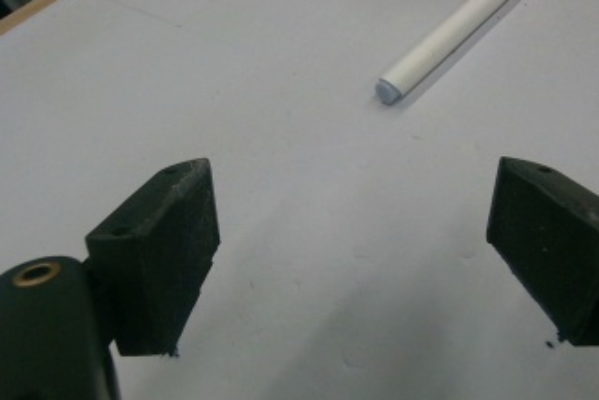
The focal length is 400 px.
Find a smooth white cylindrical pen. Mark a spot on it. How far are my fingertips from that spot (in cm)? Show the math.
Where the fingertips would meet: pixel (351, 192), depth ≈ 10.8 cm
Smooth white cylindrical pen: pixel (440, 44), depth ≈ 18.1 cm
Forward = object depth - fingertip depth = 18.1 - 10.8 = 7.3 cm
Right of the fingertips ≈ 4.4 cm
Down from the fingertips ≈ -7.1 cm
Straight-line distance = √(forward² + right² + down²) = √(7.3² + 4.4² + (-7.1)²) = 11.1 cm
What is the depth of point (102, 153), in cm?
20.2
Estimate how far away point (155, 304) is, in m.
0.075
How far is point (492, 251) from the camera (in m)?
0.131
